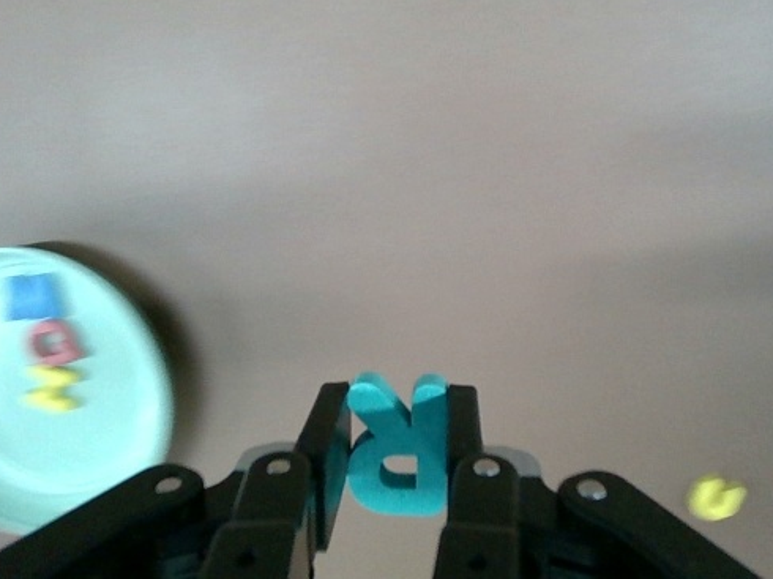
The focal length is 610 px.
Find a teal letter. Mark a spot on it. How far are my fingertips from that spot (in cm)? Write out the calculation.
Where the fingertips would meet: pixel (397, 438), depth ≈ 16.4 cm
Teal letter: pixel (395, 450), depth ≈ 14.7 cm
Ahead = object depth − fingertip depth = 14.7 − 16.4 = -1.7 cm
Right of the fingertips ≈ 0.1 cm
Down from the fingertips ≈ -0.4 cm
Total distance = √(ahead² + right² + down²) = √((-1.7)² + 0.1² + (-0.4)²) = 1.7 cm
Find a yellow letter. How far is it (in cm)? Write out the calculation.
Position in the image: (715, 500)
Opposite edges: (689, 491), (741, 507)
Apparent span = √((741 − 689)² + (507 − 491)²) = 54 px
Actual span ≈ 3.5 cm
Distance from the camera = focal length × actual span ÷ apparent span = 610 × 3.5 ÷ 54 = 39.5 cm
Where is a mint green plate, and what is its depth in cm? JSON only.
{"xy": [117, 444], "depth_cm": 41.8}
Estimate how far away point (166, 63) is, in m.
0.39
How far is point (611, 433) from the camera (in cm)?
38.9
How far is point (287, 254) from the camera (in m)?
0.39
